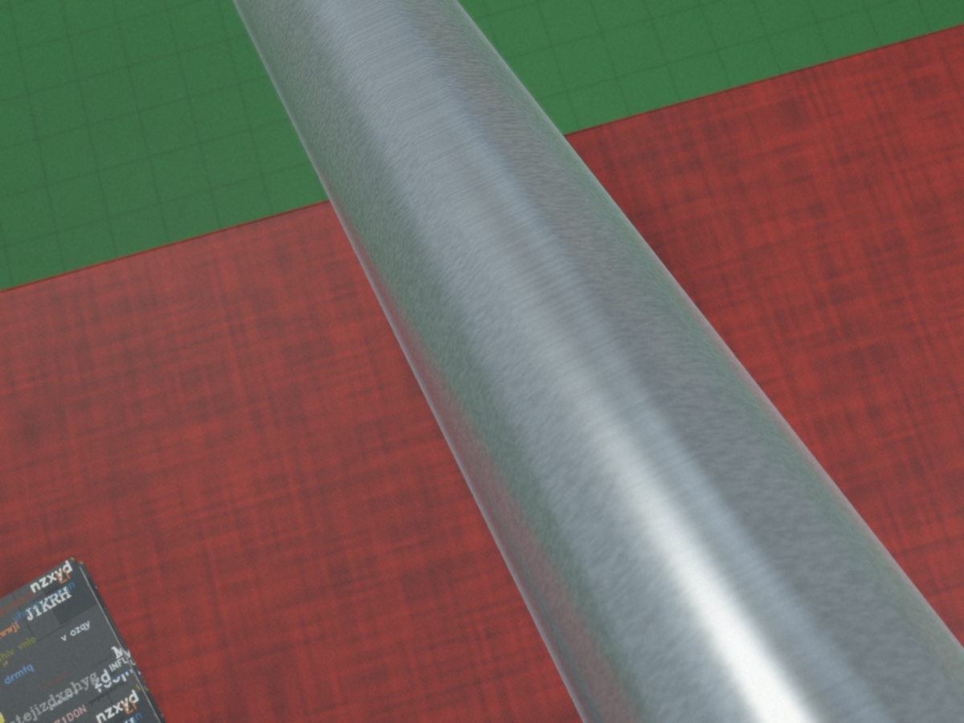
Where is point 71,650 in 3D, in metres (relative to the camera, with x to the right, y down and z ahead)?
(-0.141, 0.099, 0.474)

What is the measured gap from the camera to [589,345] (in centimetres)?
19.1

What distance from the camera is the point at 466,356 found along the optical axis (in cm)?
20.4

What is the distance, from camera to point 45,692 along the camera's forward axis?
0.471 m

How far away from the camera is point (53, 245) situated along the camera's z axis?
4.044 ft

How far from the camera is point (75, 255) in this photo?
4.033 feet

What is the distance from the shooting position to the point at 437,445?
49.9 centimetres

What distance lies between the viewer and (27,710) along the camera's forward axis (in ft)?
1.539

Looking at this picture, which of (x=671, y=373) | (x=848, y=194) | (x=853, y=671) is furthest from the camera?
(x=848, y=194)

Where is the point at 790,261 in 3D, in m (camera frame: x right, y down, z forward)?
(0.114, -0.037, 0.513)

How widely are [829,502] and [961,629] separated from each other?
0.334m

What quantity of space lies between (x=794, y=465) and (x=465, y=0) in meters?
1.162

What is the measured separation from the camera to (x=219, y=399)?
1.666 ft

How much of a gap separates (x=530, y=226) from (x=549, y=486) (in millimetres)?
49

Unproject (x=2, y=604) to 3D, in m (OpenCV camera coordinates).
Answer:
(-0.166, 0.084, 0.480)

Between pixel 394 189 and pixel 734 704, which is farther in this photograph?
pixel 394 189

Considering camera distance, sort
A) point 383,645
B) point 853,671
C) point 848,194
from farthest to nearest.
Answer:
1. point 848,194
2. point 383,645
3. point 853,671

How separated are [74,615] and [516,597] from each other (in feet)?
0.502

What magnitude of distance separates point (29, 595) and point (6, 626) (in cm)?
1.3

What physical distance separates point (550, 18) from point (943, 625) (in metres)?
1.166

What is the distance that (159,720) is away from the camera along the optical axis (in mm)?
475

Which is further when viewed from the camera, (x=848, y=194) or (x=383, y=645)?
(x=848, y=194)
